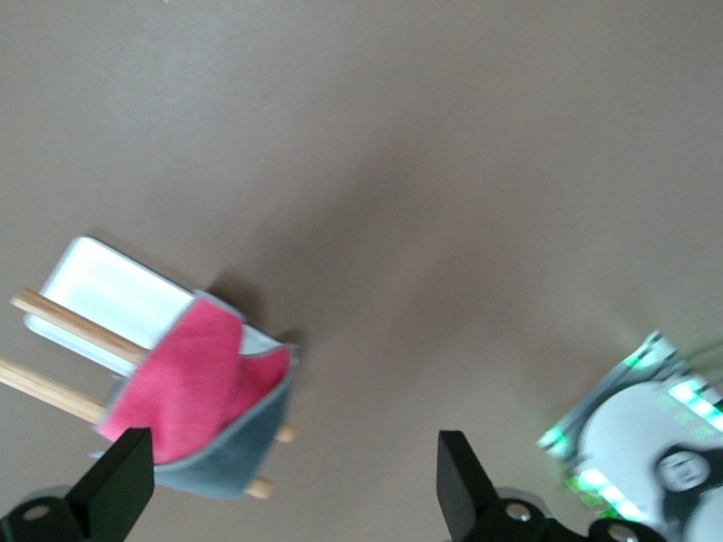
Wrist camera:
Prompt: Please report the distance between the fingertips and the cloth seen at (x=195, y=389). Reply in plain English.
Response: That's about 22.7 centimetres.

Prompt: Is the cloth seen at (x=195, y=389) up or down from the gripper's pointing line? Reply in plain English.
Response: It's down.

